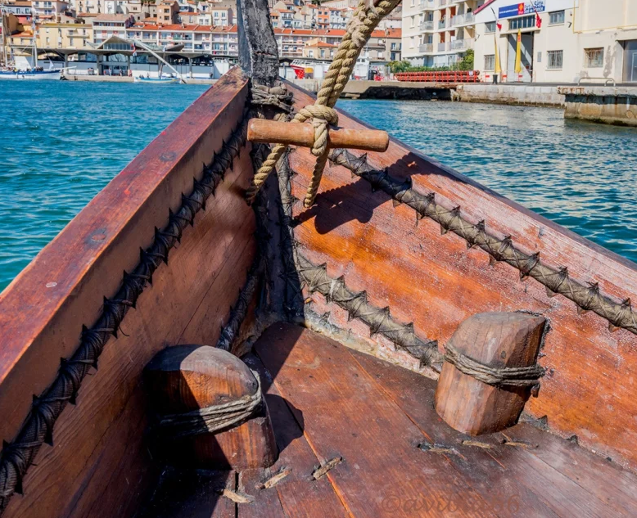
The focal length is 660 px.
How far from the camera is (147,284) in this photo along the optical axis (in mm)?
1539

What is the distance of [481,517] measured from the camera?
5.04 ft

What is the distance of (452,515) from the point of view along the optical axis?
153cm

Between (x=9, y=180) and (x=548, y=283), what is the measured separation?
29.8 ft

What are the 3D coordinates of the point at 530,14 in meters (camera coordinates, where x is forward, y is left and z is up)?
(36.25, -11.71, 13.49)

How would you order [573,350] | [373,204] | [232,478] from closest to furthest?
[232,478]
[573,350]
[373,204]

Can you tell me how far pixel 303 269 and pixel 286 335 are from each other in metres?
0.25

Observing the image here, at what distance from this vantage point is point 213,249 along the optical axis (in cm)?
204

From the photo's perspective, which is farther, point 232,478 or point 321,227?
point 321,227

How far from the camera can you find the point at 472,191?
2.17 meters

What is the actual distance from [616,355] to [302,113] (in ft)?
3.84

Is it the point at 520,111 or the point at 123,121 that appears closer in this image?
the point at 123,121

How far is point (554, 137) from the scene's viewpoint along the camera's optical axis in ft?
62.2

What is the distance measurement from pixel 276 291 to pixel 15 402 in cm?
152

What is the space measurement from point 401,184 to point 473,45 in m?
48.7

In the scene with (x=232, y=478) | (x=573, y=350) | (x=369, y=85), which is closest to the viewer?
(x=232, y=478)

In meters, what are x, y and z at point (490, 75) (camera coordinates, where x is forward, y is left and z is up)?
(40.48, -10.57, 11.29)

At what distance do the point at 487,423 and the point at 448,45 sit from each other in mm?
52419

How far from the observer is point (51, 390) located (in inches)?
43.7

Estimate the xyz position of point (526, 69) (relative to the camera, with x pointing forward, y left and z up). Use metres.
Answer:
(40.16, -12.69, 11.56)

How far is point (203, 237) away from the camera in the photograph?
1949 millimetres

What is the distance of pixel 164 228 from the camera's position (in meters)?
1.65

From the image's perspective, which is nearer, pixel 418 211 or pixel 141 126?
pixel 418 211
